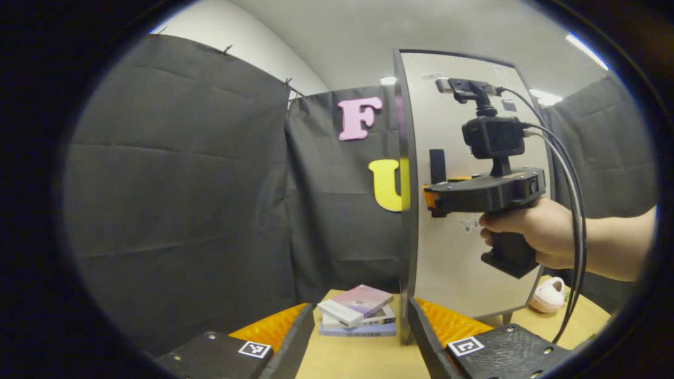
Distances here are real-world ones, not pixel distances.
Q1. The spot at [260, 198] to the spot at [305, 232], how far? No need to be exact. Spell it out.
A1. thirty-three centimetres

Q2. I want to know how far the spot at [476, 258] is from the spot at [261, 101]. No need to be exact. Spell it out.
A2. one hundred twenty-eight centimetres

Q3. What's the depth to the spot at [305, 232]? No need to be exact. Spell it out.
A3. one hundred eight centimetres

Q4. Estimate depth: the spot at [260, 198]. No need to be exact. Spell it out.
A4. ninety-eight centimetres

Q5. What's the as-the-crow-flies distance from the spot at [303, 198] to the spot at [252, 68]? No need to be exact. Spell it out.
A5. ninety-eight centimetres

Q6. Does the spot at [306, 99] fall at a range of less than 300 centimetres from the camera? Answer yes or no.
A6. yes

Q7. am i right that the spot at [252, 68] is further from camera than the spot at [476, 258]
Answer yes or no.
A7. yes

